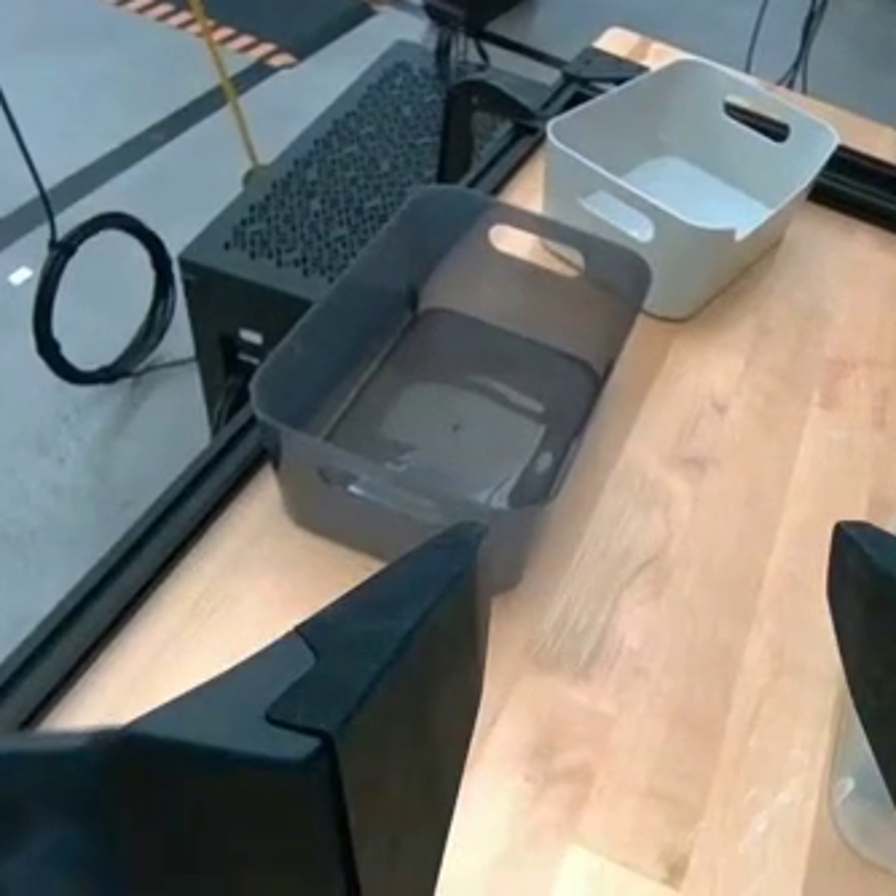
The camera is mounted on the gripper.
approach-axis distance from the jaw tips to the dark grey bin at (425, 390):
0.367 metres
gripper lateral delta to the dark grey bin at (425, 390):
0.097 metres left
